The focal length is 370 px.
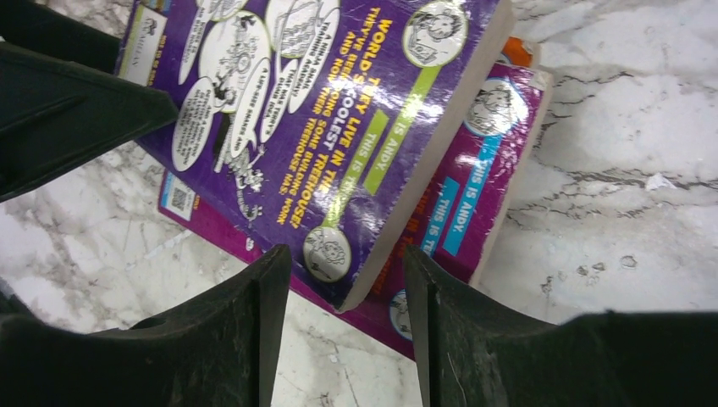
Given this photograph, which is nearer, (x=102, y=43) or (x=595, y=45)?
(x=595, y=45)

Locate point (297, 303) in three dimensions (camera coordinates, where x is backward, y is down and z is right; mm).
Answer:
(-242, 64, -42)

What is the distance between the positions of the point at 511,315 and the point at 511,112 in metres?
0.088

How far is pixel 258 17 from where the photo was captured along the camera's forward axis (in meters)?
0.164

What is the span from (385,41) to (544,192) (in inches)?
4.27

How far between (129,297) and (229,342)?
30.1 cm

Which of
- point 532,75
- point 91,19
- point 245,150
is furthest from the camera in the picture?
point 91,19

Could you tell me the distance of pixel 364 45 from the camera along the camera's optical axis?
0.459ft

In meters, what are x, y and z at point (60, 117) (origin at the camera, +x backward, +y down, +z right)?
(-0.154, -0.038, -0.128)

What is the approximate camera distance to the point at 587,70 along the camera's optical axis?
0.175 metres

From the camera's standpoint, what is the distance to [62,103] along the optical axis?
0.151m

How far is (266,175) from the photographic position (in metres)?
0.164

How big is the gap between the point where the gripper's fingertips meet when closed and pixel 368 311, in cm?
3.4

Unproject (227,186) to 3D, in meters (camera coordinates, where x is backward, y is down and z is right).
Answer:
(-0.176, -0.009, -0.065)

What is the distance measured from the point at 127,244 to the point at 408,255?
29.4cm

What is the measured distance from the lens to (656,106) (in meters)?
0.163

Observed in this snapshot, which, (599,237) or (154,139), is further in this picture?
(154,139)

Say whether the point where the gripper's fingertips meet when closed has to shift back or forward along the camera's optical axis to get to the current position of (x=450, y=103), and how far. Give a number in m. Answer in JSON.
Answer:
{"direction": "back", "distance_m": 0.023}

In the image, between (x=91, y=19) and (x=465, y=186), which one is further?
(x=91, y=19)

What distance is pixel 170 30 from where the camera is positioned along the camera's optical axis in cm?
19.2

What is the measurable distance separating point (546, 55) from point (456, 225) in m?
0.107

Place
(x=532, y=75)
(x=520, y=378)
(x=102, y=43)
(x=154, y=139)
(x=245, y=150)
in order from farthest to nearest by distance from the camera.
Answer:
(x=102, y=43)
(x=154, y=139)
(x=245, y=150)
(x=532, y=75)
(x=520, y=378)

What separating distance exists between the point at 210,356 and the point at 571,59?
0.199 metres

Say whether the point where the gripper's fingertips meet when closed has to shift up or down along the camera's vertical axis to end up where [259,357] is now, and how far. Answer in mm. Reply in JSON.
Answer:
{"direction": "down", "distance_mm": 22}

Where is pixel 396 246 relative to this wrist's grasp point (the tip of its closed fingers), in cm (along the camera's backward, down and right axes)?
(-0.8, -0.1, 2.2)

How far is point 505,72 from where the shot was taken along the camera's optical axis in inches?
5.44

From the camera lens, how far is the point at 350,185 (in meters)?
0.144
